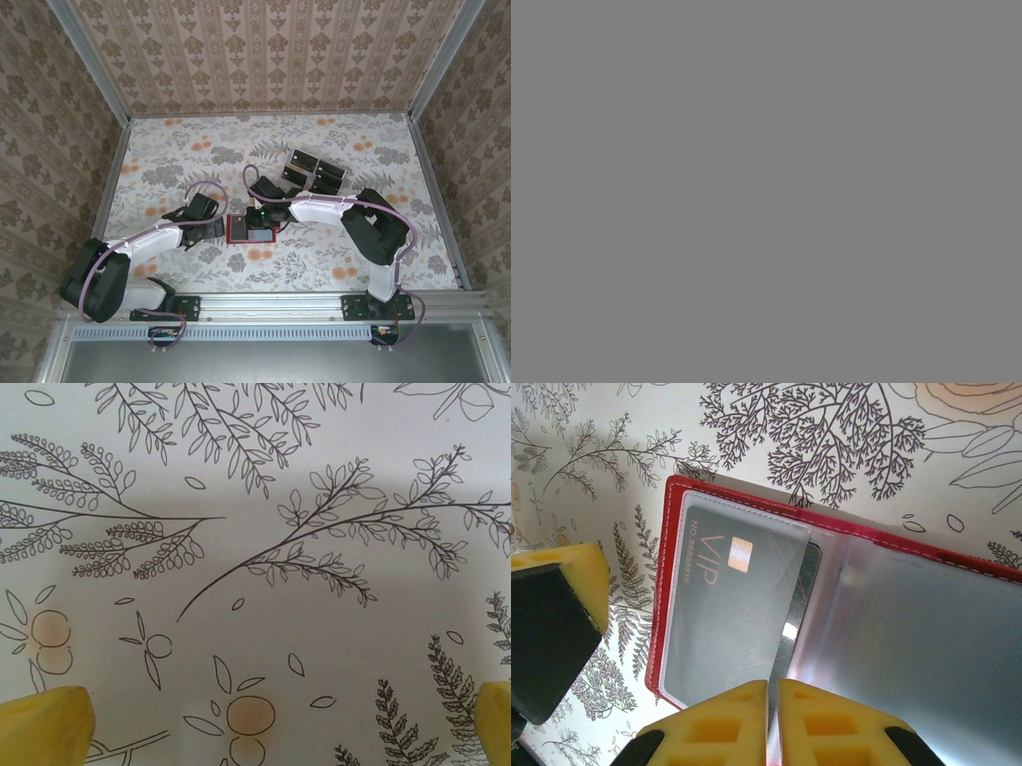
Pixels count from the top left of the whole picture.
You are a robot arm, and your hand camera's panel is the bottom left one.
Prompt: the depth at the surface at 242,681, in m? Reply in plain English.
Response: In camera coordinates, the surface at 242,681 has a depth of 0.106 m.

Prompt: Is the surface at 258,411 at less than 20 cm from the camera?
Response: yes

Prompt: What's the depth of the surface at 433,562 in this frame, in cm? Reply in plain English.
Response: From where the picture was taken, the surface at 433,562 is about 10.1 cm away.

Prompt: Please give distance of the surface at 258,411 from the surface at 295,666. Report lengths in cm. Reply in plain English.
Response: The 3D distance between the surface at 258,411 and the surface at 295,666 comes to 6.8 cm.

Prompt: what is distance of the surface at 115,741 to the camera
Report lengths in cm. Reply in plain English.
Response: The camera sees the surface at 115,741 at a depth of 10.8 cm.

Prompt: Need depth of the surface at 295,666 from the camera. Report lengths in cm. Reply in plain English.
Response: The distance from the camera to the surface at 295,666 is 10.4 cm.

